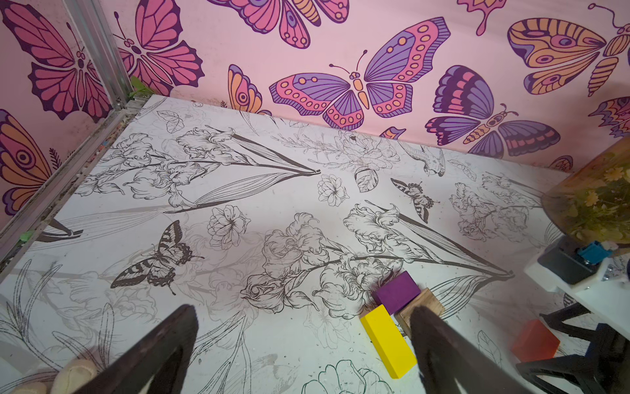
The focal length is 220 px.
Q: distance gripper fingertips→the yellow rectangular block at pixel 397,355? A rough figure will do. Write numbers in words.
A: twenty-one centimetres
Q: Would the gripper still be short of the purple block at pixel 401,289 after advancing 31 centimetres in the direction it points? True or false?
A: false
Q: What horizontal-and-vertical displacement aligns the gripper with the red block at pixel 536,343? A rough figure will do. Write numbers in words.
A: right by twenty-nine centimetres, down by nineteen centimetres
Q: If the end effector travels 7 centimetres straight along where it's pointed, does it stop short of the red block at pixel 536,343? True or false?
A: true
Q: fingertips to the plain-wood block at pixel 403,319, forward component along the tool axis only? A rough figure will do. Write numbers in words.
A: eleven centimetres
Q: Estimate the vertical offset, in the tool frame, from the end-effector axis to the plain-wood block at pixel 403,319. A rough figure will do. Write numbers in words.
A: down by sixteen centimetres
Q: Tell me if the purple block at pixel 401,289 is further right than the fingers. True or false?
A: true
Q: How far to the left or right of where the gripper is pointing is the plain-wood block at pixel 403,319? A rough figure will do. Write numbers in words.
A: right by twelve centimetres
